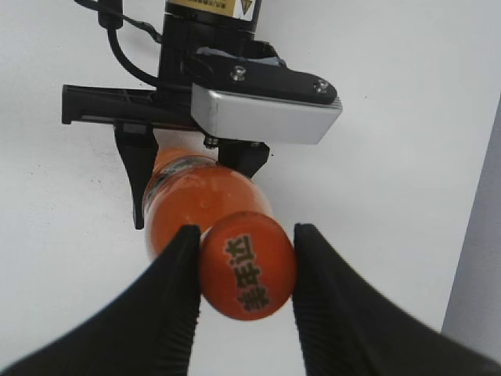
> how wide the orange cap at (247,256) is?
Approximately 1.1 inches.
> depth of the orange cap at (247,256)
4.1 inches from the camera.
